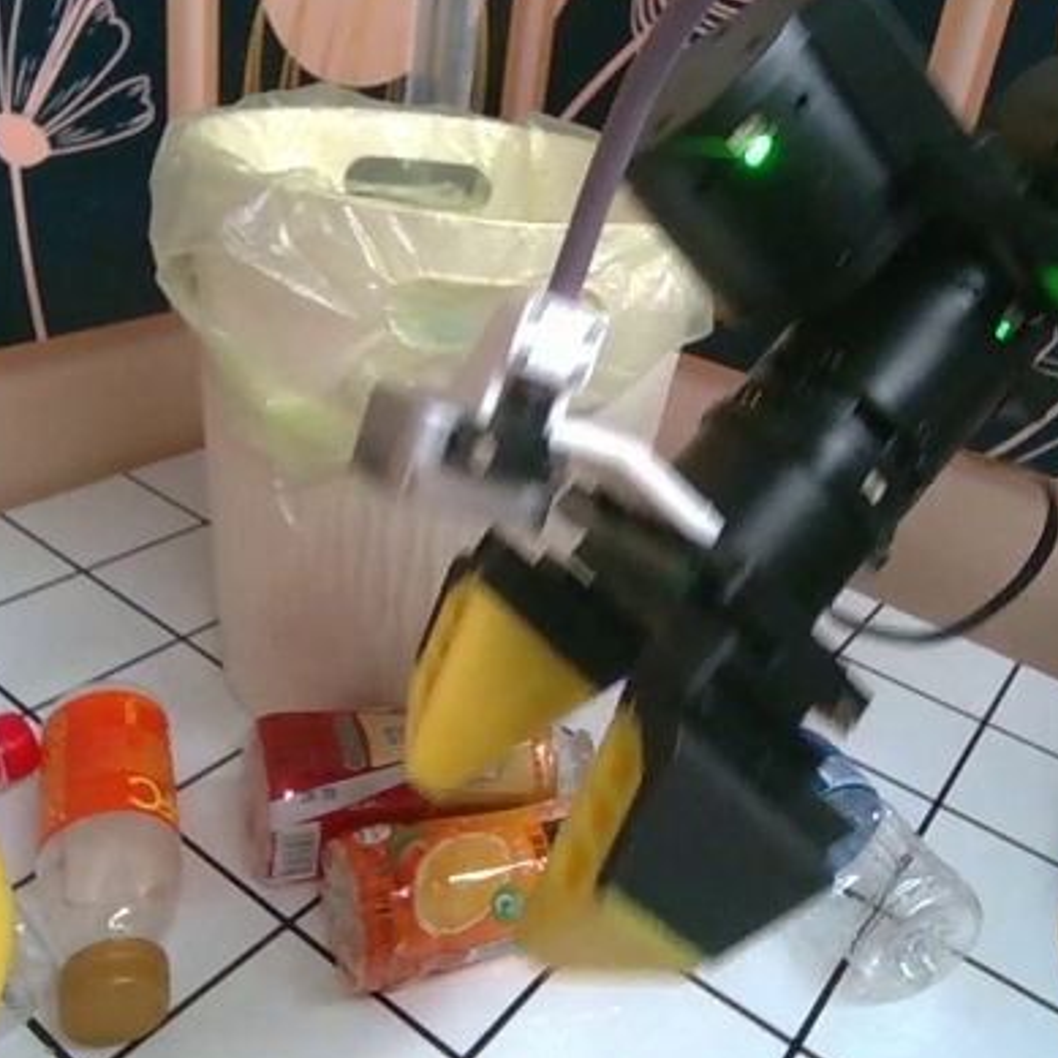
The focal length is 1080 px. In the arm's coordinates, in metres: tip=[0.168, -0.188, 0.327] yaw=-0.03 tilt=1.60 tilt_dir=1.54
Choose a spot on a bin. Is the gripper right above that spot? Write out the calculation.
Bin: at (365, 349)
Going straight down, the gripper lands: below the picture
Gap right in the picture ≈ -0.056 m
Gap up in the picture ≈ 0.346 m
Picture right, in the arm's axes = (cos(yaw), sin(yaw)) = (cos(-0.03), sin(-0.03)) = (1.000, -0.030)
Picture up, in the arm's axes = (-sin(yaw), cos(yaw)) = (0.030, 1.000)
Move = gap right * picture right + gap up * picture up = -0.056 * (1.000, -0.030) + 0.346 * (0.030, 1.000) = (-0.046, 0.348) m
Target = tip + move = (0.168, -0.188) + (-0.046, 0.348) = (0.122, 0.160) m
Length of the move = sqrt((-0.046)^2 + 0.348^2) = 0.351 m
Lined up (within 0.02 m)? 0.351 >= 0.02, so no
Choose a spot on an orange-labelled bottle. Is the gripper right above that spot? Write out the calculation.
Orange-labelled bottle: at (447, 879)
Going straight down, the gripper lands: below the picture
Gap right in the picture ≈ 0.001 m
Gap up in the picture ≈ 0.257 m
Picture right, in the arm's axes = (cos(yaw), sin(yaw)) = (cos(-0.03), sin(-0.03)) = (1.000, -0.030)
Picture up, in the arm's axes = (-sin(yaw), cos(yaw)) = (0.030, 1.000)
Move = gap right * picture right + gap up * picture up = 0.001 * (1.000, -0.030) + 0.257 * (0.030, 1.000) = (0.009, 0.257) m
Target = tip + move = (0.168, -0.188) + (0.009, 0.257) = (0.177, 0.069) m
Length of the move = sqrt(0.009^2 + 0.257^2) = 0.257 m
Lined up (within 0.02 m)? 0.257 >= 0.02, so no
